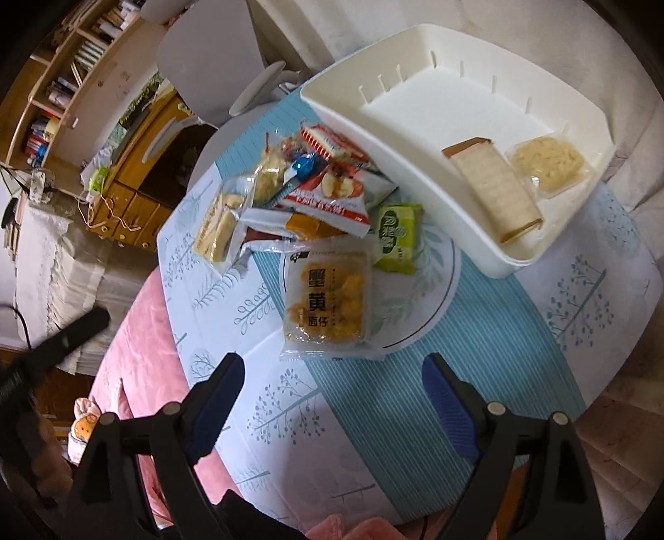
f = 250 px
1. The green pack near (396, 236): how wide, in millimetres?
Approximately 42 mm.
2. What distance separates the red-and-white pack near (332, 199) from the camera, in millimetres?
Approximately 219 mm.
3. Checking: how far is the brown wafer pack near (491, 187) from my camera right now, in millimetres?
Approximately 207 mm.
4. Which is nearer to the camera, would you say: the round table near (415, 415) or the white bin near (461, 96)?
The round table.
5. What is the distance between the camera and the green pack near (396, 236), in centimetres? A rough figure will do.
Approximately 24 cm.
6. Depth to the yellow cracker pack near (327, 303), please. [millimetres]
Approximately 225 mm.
